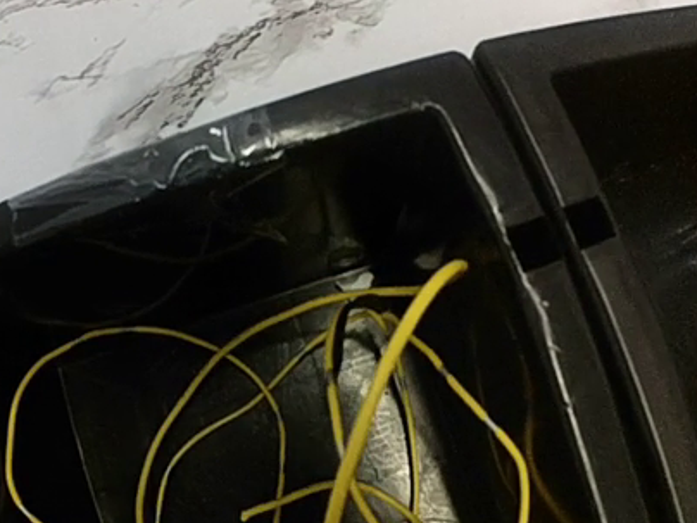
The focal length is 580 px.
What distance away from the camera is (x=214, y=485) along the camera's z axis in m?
0.141

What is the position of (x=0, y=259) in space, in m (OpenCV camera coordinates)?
(-0.055, -0.001, 0.081)

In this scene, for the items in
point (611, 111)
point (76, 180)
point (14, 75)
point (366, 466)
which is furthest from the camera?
point (14, 75)

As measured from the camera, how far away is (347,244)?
131mm

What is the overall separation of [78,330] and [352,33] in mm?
127

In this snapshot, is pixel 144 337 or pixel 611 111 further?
pixel 144 337

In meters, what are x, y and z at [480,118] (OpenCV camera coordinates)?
(0.020, -0.022, 0.085)

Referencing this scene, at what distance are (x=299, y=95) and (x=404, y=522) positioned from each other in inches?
4.24

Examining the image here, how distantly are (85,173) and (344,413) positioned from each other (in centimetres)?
9.1

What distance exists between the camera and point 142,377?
0.483ft

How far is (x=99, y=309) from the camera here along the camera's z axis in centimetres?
11.1

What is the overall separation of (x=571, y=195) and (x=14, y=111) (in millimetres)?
179

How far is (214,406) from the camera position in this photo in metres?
0.146

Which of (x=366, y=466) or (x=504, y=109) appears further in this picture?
(x=366, y=466)

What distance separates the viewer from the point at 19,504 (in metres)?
0.101

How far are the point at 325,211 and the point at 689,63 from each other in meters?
0.080

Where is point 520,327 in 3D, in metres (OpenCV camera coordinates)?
(0.025, 0.009, 0.082)

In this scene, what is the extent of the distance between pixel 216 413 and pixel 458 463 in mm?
64

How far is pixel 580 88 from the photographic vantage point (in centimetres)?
9.7

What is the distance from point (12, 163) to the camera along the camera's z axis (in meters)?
0.168

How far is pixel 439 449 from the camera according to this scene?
14.4 centimetres

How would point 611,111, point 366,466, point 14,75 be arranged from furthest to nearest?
1. point 14,75
2. point 366,466
3. point 611,111

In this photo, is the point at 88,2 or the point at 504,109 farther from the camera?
the point at 88,2
